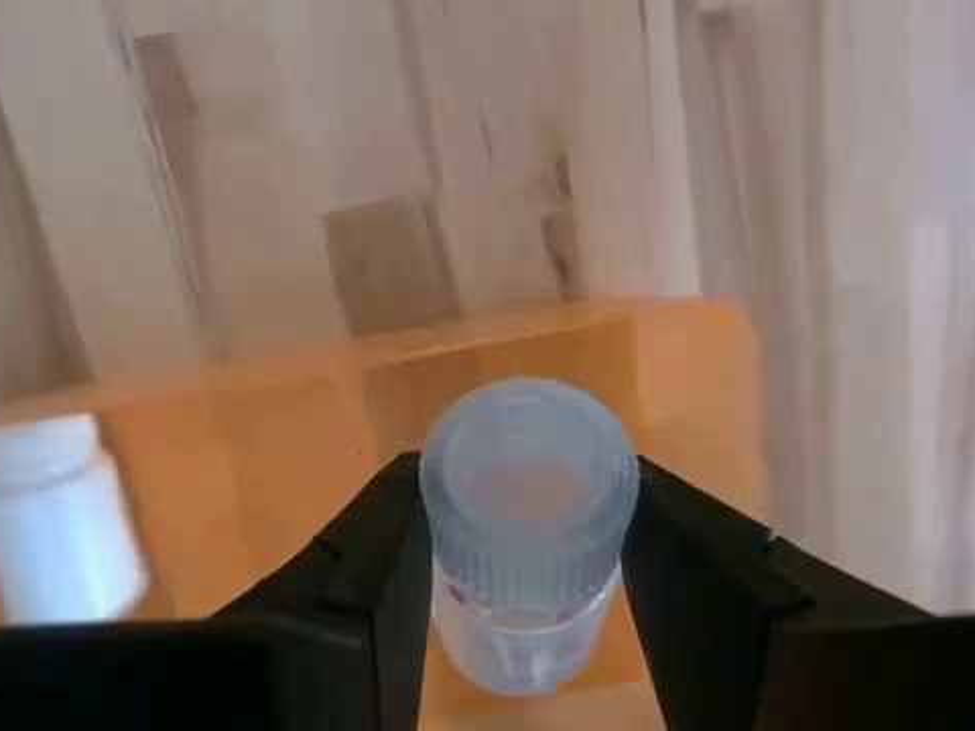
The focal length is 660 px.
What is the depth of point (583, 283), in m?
0.24
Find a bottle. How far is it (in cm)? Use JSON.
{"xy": [529, 470], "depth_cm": 9.2}
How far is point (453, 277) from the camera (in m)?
0.23
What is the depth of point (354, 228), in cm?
22.4
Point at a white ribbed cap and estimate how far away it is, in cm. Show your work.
Position in the image: (19, 455)
Opposite edges: (25, 424), (35, 487)
Apparent size = √((35 - 25)² + (487 - 424)²) = 64 px
Real size ≈ 2.0 cm
Depth = focal length × real size / apparent size = 660 × 2.0 / 64 = 20.6 cm
